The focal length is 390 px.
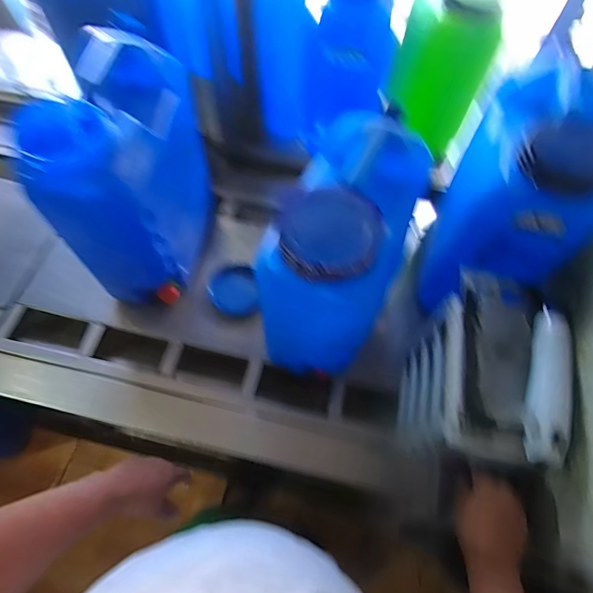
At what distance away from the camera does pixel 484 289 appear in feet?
1.927

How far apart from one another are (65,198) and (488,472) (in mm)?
698

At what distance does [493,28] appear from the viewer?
731 millimetres

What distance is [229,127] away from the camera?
96.7 cm

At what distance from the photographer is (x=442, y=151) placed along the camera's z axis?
89.1cm

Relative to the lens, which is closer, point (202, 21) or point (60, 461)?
point (202, 21)

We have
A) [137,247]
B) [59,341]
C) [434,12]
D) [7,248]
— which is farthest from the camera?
[7,248]

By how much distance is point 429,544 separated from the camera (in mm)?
663

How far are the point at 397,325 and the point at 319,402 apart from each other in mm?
255

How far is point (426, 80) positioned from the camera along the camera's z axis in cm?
82.3

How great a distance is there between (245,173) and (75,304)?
0.551 meters

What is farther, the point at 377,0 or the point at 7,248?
the point at 7,248

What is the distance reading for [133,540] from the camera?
0.455m

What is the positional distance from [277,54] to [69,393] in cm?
85.8

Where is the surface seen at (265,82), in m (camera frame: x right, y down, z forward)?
(-0.075, -0.508, 0.936)

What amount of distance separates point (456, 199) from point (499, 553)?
0.536 m

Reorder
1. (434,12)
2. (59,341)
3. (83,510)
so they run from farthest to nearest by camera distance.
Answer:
(59,341), (434,12), (83,510)

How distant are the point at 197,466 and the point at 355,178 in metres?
1.251

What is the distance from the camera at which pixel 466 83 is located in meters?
0.806

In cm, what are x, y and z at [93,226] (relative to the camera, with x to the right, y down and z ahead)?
(-32.6, -11.2, 63.3)

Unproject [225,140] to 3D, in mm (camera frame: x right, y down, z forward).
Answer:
(-180, -394, 991)

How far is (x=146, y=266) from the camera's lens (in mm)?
736

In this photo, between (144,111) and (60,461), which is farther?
(60,461)
